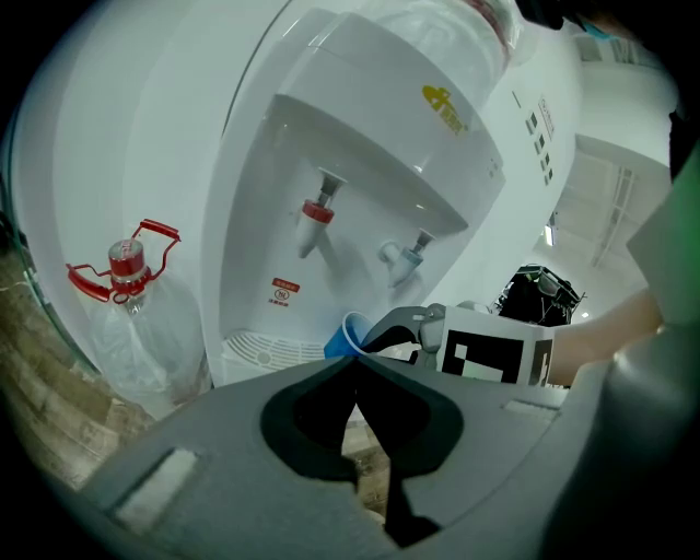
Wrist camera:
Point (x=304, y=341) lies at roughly twenty-seven centimetres from the camera.
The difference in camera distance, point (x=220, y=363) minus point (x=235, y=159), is twelve centimetres.
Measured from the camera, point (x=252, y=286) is eighteen centimetres away.
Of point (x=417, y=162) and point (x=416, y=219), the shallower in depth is point (x=417, y=162).
